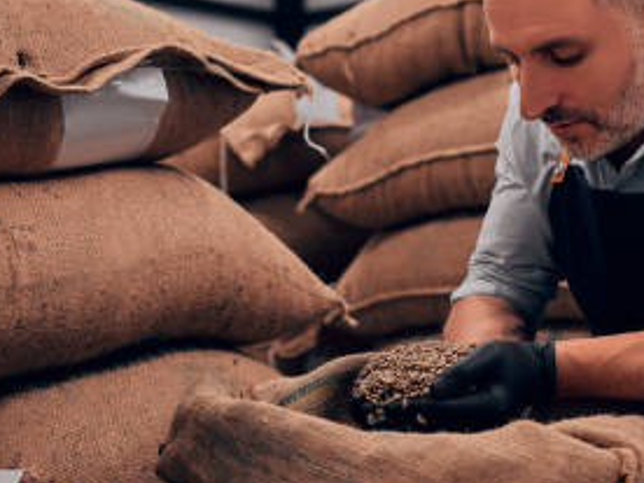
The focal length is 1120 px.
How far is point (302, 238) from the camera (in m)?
2.811
